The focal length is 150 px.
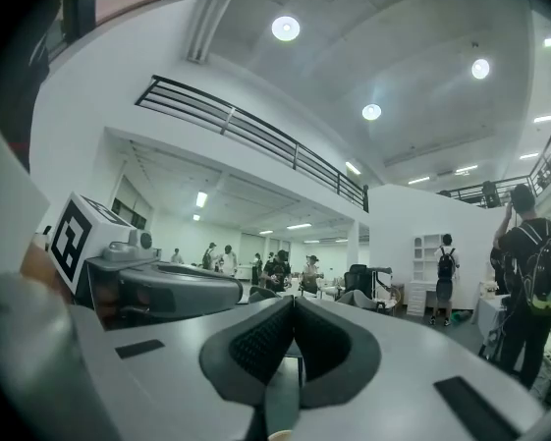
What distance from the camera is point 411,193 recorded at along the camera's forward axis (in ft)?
10.833

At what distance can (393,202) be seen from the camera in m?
3.773

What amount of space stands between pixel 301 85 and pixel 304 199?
3827 millimetres

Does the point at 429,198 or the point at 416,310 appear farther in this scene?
the point at 429,198

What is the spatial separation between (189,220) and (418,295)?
7779mm

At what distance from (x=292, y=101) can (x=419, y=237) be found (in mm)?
5051

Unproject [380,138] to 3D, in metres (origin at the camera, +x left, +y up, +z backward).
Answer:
(-4.304, 3.484, -4.848)

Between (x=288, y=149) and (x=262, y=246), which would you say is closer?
(x=288, y=149)

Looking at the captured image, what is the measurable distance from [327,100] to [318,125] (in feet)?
3.633

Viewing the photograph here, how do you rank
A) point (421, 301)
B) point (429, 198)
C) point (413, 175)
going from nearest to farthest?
1. point (421, 301)
2. point (429, 198)
3. point (413, 175)

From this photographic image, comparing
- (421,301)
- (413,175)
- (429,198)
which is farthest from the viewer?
(413,175)

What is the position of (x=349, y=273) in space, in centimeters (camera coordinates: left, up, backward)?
(-135.3, -99.3, -245.1)

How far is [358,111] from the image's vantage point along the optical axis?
4.002 meters

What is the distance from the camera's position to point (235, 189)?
345.6cm

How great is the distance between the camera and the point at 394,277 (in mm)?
3218

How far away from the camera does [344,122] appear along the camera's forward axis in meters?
4.517

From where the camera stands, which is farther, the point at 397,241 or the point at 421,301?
the point at 397,241

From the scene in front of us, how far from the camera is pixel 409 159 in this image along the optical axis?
204.69 inches

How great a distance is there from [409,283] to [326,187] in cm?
346.8

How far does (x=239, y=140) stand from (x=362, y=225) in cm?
419.7

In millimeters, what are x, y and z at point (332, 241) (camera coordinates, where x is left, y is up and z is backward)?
(-2660, -973, -6573)

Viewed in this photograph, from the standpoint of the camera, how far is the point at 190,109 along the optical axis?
2124 mm

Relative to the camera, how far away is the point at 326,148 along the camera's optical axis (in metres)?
4.320
